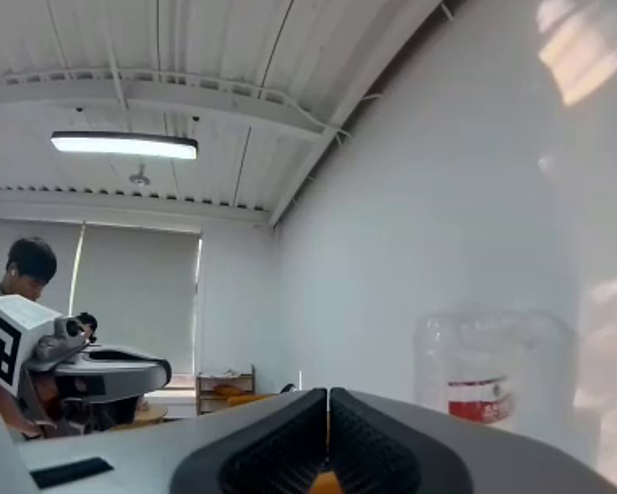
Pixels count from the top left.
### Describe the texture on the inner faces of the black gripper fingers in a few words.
Ridged, grid-like texture

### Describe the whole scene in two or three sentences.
A black two-fingered gripper points across a light-coloured surface in a white room with a ribbed ceiling and a lit rectangular light. A clear plastic container with a red and white label stands on the right in front of a plain wall. On the left, a dark-haired person is beside some grey and white equipment, with covered windows and a small shelf behind.

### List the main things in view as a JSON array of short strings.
["black gripper fingers", "clear plastic container with a red and white label", "person with dark hair", "grey and white equipment", "black and white square marker", "ceiling light", "window coverings", "small shelf", "light-coloured surface"]

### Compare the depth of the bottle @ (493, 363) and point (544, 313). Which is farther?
point (544, 313)

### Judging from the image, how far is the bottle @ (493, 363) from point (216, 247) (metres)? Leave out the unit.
3.02

